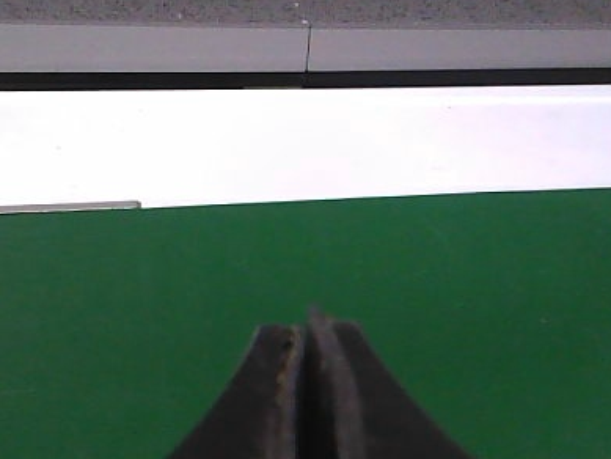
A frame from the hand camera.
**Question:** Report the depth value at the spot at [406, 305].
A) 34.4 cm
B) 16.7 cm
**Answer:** A

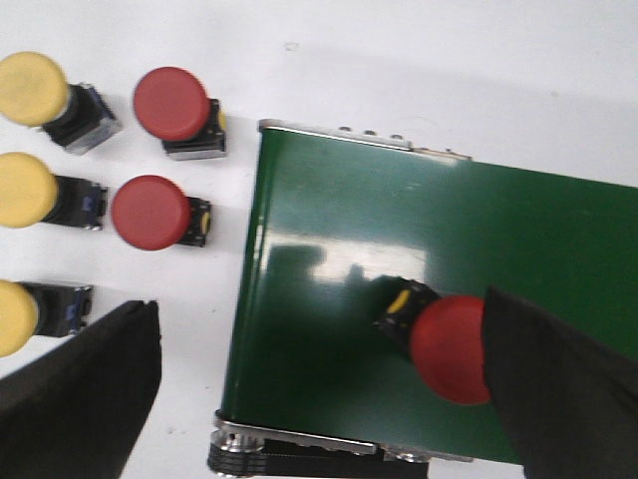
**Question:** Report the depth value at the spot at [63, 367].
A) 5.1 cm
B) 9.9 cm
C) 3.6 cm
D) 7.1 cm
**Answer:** D

